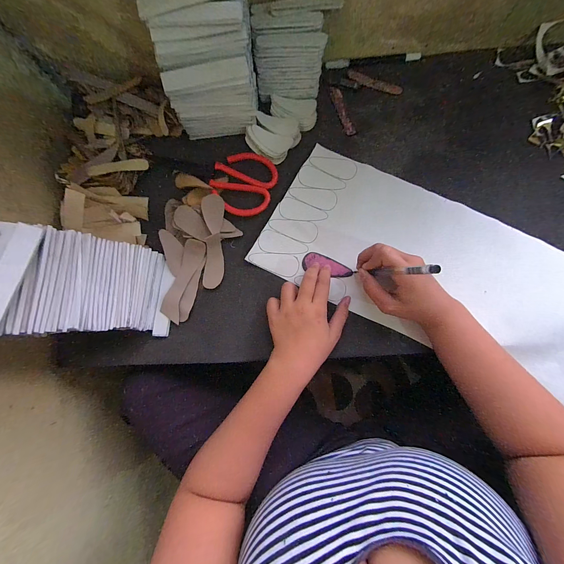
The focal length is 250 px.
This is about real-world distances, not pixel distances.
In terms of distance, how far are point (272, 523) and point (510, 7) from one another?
2.245ft

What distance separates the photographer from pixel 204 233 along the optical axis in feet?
1.17

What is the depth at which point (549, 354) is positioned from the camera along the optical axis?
1.077 feet

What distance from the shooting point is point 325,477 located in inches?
10.56

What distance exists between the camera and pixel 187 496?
11.57 inches

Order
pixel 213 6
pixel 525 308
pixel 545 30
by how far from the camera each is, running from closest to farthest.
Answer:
pixel 213 6 < pixel 525 308 < pixel 545 30

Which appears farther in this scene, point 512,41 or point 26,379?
point 512,41

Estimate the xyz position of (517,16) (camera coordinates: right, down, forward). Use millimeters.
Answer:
(325, -366, 345)

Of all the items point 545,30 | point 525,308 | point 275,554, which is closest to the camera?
point 275,554

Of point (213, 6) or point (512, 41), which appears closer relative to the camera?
point (213, 6)

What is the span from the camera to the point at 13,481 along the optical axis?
0.31m

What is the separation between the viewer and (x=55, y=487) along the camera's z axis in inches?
14.34

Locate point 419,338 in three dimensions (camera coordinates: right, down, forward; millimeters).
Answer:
(179, 73, 325)

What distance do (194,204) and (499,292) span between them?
0.44 metres

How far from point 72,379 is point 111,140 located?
374 millimetres

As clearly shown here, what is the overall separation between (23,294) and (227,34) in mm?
352

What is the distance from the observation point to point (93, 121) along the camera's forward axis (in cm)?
37.9

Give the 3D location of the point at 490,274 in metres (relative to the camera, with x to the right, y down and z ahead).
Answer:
(0.282, -0.010, 0.337)

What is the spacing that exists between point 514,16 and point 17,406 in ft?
2.77

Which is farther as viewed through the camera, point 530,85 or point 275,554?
point 530,85

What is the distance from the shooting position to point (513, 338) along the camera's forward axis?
333 millimetres

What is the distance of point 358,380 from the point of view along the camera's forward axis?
0.49 m

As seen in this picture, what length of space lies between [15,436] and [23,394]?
0.05 metres
